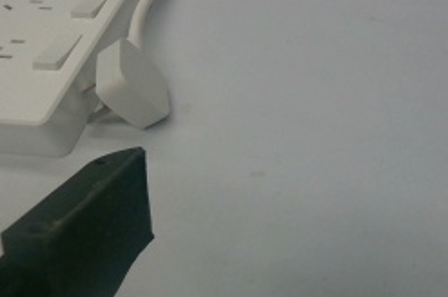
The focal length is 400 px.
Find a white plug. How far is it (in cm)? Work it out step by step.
Pixel: (133, 91)
Endpoints: (100, 52), (160, 118)
Size in the image = √((160 − 100)² + (118 − 52)²) = 89 px
True size ≈ 4.3 cm
Distance = focal length × true size / size in the image = 400 × 4.3 / 89 = 19.3 cm
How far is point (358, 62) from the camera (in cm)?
23.0
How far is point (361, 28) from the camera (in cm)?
25.1
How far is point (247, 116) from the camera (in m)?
0.20
